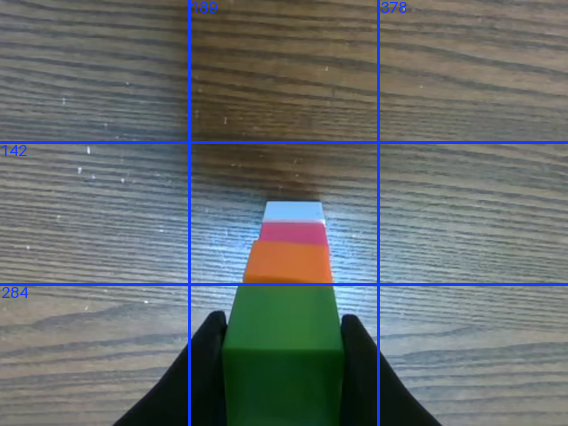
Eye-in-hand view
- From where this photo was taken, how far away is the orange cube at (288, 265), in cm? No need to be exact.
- 11 cm
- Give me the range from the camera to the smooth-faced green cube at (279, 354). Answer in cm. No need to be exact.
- 8 cm
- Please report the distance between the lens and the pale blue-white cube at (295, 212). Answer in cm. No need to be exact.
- 17 cm
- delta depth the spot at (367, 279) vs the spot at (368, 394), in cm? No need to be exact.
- 13 cm
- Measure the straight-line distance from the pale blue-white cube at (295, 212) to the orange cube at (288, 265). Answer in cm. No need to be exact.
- 5 cm
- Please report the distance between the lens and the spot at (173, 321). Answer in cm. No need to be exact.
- 20 cm
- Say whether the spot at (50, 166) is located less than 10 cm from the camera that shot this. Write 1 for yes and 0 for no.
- 0
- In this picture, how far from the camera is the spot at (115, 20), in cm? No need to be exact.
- 16 cm
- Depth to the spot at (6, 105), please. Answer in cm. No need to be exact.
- 17 cm
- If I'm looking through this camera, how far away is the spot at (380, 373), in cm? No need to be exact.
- 7 cm
